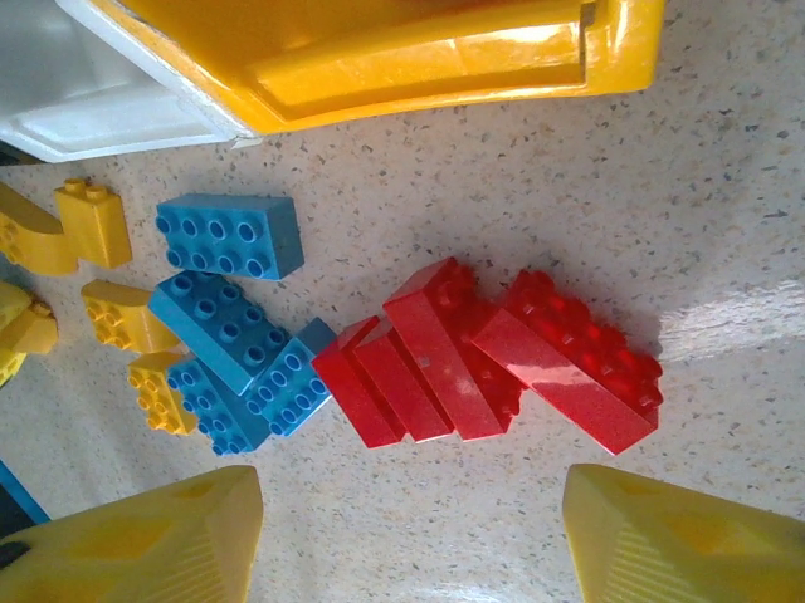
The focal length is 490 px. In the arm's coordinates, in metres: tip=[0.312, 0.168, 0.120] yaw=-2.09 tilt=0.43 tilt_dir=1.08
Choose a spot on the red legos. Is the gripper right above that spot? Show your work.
Red legos: pixel (484, 359)
Spot straight below the gripper: (517, 306)
Error right in the image ~ -0.011 m
Error up in the image ~ -0.026 m
Image right, in the arm's axes = (cos(yaw), sin(yaw)) = (cos(-2.09), sin(-2.09)) = (-0.496, -0.868)
Image up, in the arm's axes = (-sin(yaw), cos(yaw)) = (0.868, -0.496)
Move = error right * image right + error up * image up = -0.011 * (-0.496, -0.868) + (-0.026) * (0.868, -0.496) = (-0.017, 0.022) m
Target = tip + move = (0.312, 0.168) + (-0.017, 0.022) = (0.295, 0.190) m
Distance to move = sqrt((-0.017)**2 + 0.022**2) = 0.028 m
Lined up (within 0.02 m)? 0.028 >= 0.02, so no
